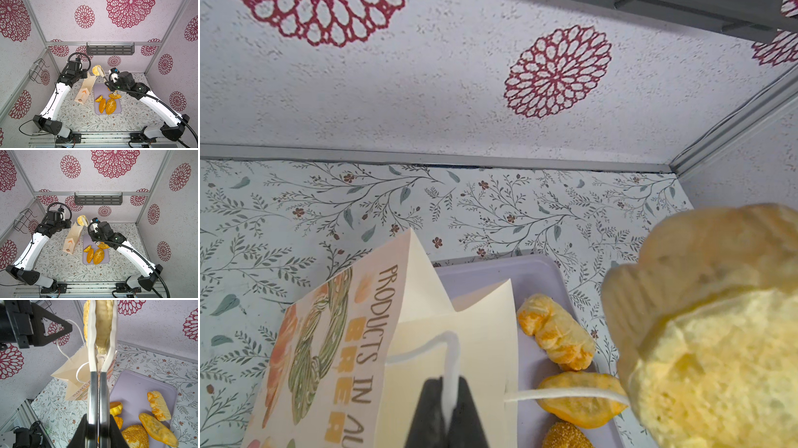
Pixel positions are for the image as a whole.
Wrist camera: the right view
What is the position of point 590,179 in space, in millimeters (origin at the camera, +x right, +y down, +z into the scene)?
(181, -88, 718)

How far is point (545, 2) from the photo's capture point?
428 millimetres

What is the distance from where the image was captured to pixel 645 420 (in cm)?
11.5

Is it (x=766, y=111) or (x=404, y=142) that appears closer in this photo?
(x=404, y=142)

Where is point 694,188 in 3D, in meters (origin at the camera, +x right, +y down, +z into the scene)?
(0.458, -0.083, 0.872)

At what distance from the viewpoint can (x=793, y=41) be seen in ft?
2.057

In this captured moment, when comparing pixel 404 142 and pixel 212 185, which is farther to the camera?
pixel 404 142

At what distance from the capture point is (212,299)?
35.2cm

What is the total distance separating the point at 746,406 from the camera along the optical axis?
0.347ft

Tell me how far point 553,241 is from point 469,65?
0.315 m

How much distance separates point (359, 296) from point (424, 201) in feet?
1.069

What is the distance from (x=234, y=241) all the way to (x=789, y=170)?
3.175ft

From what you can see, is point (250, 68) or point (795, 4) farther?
point (795, 4)

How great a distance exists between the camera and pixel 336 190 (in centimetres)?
47.6

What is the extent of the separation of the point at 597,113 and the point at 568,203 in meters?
0.169

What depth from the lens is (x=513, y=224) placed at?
58.8 centimetres

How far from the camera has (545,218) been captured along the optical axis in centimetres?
62.3
